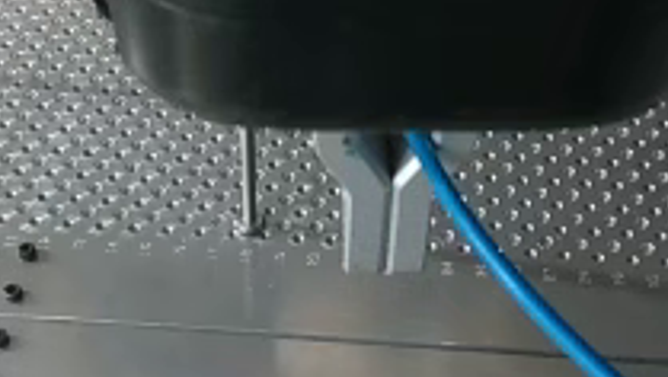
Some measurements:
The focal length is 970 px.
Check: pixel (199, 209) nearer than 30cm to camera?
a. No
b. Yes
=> a. No
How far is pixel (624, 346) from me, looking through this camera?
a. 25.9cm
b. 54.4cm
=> b. 54.4cm
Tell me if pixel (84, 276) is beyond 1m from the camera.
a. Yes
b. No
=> b. No
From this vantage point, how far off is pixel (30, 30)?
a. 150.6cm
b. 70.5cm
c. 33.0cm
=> b. 70.5cm
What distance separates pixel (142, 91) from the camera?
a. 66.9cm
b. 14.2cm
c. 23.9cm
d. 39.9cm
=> a. 66.9cm
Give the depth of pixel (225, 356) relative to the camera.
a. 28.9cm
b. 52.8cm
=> b. 52.8cm
